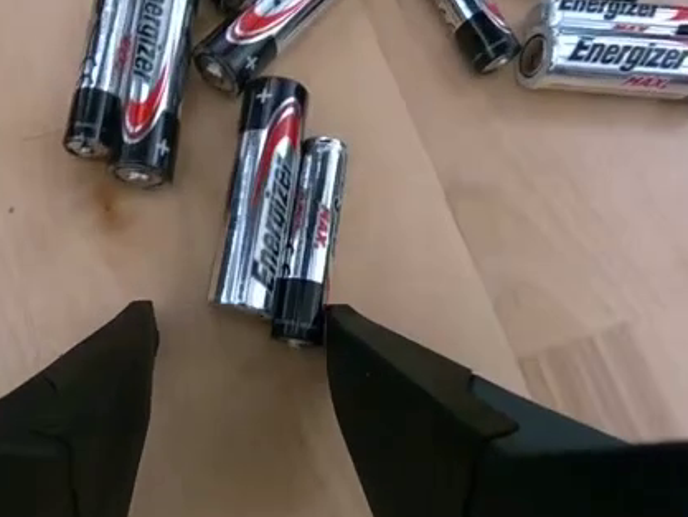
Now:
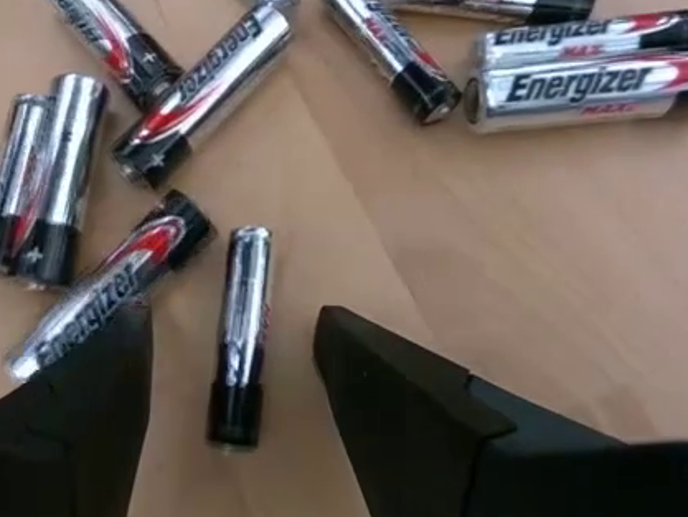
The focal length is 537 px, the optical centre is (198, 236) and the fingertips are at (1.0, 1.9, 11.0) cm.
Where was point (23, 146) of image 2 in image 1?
[115, 24]
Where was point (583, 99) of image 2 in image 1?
[631, 70]
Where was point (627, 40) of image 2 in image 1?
[668, 27]
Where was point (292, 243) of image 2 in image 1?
[354, 163]
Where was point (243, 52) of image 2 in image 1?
out of view
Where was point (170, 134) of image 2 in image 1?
[263, 38]
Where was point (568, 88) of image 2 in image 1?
[621, 57]
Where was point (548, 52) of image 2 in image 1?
[603, 23]
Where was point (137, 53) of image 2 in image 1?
out of view
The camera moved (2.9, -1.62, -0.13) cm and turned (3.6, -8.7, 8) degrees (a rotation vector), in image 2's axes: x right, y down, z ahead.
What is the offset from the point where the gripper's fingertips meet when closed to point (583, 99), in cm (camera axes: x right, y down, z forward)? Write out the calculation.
Same point in image 1: (631, 70)
Lens distortion: small
With the camera's turn undone = (631, 70) rotated by (-3.6, 8.7, -8) degrees = (742, 13)
Parallax in x = 742 - 583 = 159 px
Pixels from centre = 742 - 198 = 544 px
Depth = (focal length * move right - pixels from centre * move ahead) / parallax = (537 * 2.9 - 544 * (-0.13)) / 159 = (1557.3 - (-70.72)) / 159 = 1628.02 / 159 = 10.2 cm
Right of the camera = (x - centre x) * depth / focal length = (583 - 198) * 10.2 / 537 = 7.3 cm
Down from the camera = (y - centre y) * depth / focal length = (99 - 236) * 10.2 / 537 = -2.6 cm
Offset = (right, down, depth) - fingertips = (7.3, -2.6, 10.2) - (1.0, 1.9, 11.0) = (6.3, -4.5, -0.8) cm
Between the fingers? no
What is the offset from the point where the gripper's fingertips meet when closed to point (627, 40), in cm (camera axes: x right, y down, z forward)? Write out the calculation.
Same point in image 1: (668, 27)
Lens distortion: small
With the camera's turn undone = (668, 27) rotated by (-3.6, 8.7, -8) degrees = (779, -41)
Parallax in x = 779 - 627 = 152 px
Pixels from centre = 779 - 198 = 581 px
Depth = (focal length * move right - pixels from centre * move ahead) / parallax = (537 * 2.9 - 581 * (-0.13)) / 152 = (1557.3 - (-75.53)) / 152 = 1632.83 / 152 = 10.7 cm
Right of the camera ~ 8.7 cm
Down from the camera ~ -4.0 cm
Offset = (right, down, depth) - fingertips = (8.7, -4.0, 10.7) - (1.0, 1.9, 11.0) = (7.7, -5.9, -0.3) cm
Between the fingers? no
